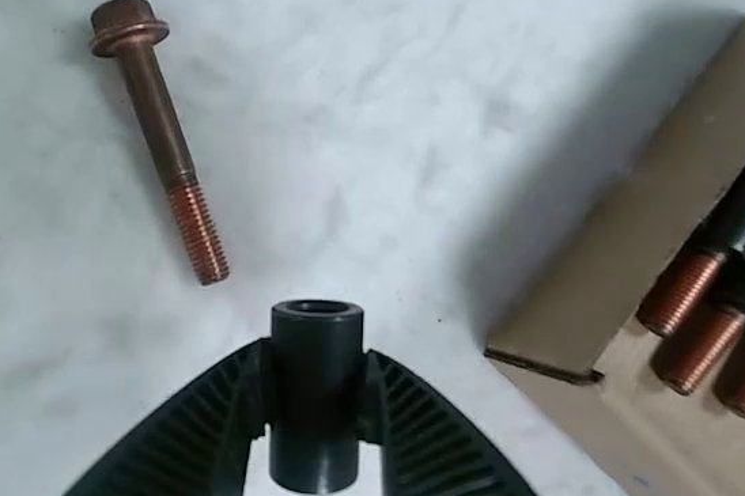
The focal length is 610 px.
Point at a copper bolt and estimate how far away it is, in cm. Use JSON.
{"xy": [161, 132], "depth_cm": 15.5}
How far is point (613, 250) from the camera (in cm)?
15.6
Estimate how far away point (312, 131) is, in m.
0.170
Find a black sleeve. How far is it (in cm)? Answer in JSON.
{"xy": [316, 405], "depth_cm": 12.0}
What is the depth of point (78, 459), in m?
0.158
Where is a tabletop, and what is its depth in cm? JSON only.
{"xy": [458, 120], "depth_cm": 17.9}
